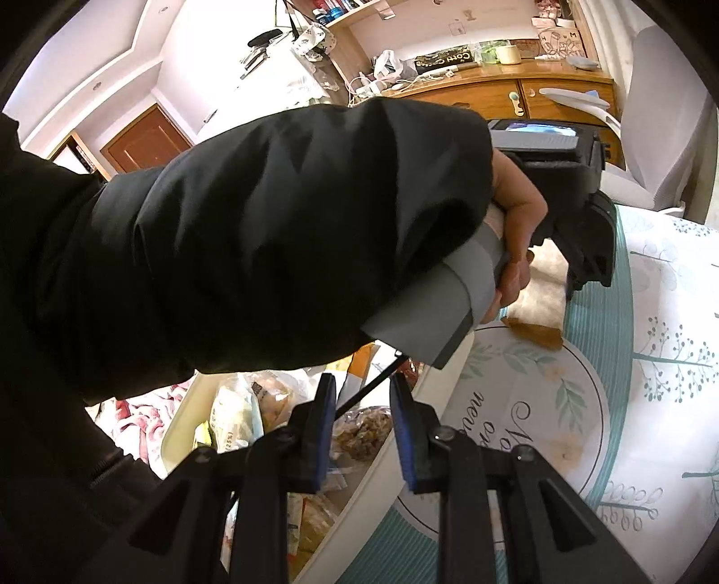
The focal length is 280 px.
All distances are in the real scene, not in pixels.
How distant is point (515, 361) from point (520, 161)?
6.80 inches

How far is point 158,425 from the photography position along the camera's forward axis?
0.64 meters

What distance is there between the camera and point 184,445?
0.846ft

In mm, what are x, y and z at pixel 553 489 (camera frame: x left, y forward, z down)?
(-49, 45, 45)

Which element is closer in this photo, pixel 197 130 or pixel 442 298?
pixel 442 298

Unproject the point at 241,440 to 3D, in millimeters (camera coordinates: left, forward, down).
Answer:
(109, 213, 119)

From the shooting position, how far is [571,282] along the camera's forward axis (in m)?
0.20

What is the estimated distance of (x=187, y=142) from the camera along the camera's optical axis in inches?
93.63

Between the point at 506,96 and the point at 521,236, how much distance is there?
933 millimetres

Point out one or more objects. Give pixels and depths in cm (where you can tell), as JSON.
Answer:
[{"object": "wooden sideboard", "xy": [516, 90]}, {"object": "round printed placemat", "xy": [539, 426], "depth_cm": 17.2}]

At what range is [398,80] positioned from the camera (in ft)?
2.91

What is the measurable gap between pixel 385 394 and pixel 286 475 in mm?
200

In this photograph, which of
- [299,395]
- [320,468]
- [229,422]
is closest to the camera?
[320,468]

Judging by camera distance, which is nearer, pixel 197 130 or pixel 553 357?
pixel 553 357

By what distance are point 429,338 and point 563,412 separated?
0.564 ft

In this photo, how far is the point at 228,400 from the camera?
0.25 metres

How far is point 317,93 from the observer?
3.405ft

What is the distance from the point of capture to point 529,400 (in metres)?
0.19
